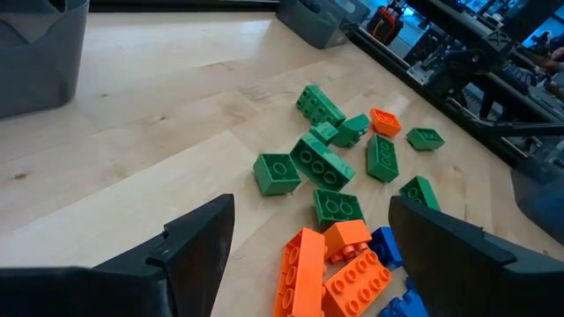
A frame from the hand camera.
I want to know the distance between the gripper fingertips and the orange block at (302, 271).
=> 9.6cm
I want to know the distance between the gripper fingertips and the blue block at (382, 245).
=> 16.6cm
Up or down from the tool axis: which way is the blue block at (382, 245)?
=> down
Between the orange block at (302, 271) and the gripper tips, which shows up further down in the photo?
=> the orange block at (302, 271)
